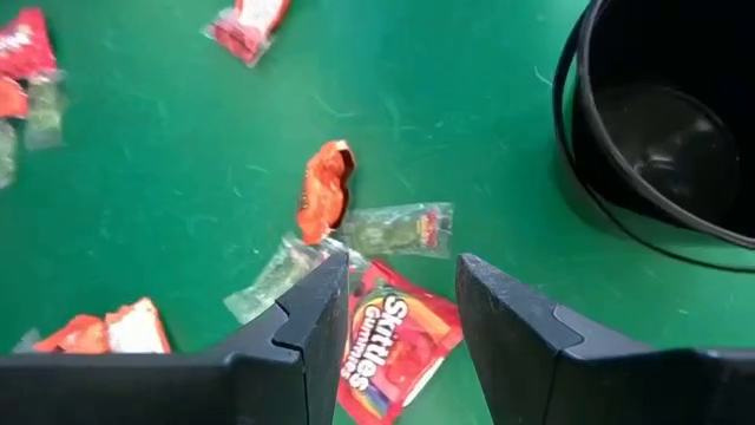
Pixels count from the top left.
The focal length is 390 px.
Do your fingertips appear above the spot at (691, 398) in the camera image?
yes
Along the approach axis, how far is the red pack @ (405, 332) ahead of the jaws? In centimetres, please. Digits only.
10.7
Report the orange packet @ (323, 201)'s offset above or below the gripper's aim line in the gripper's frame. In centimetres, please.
down: 3.3
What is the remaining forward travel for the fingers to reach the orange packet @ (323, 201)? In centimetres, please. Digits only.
15.5
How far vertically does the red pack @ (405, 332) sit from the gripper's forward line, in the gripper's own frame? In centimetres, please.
down: 10.5
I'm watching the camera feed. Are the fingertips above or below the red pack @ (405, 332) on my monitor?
above
